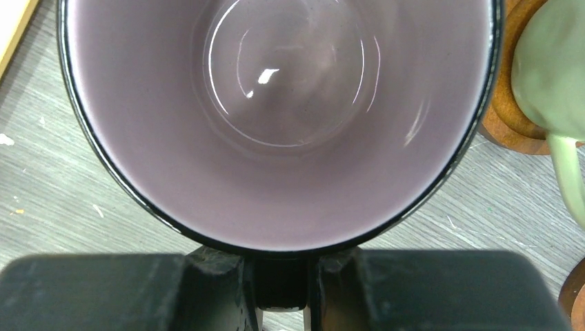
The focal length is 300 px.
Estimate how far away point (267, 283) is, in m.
0.09
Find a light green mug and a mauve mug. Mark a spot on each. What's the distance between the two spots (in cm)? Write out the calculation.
Light green mug: at (549, 55), depth ≈ 13.7 cm
Mauve mug: at (279, 115), depth ≈ 14.8 cm
Gap across the image ≈ 12.9 cm
Depth gap = 14.8 - 13.7 = 1.1 cm
Total distance = √(gap across the image² + depth gap²) = √(12.9² + 1.1²) = 12.9 cm
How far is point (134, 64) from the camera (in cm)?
7.4
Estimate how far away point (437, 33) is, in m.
0.08
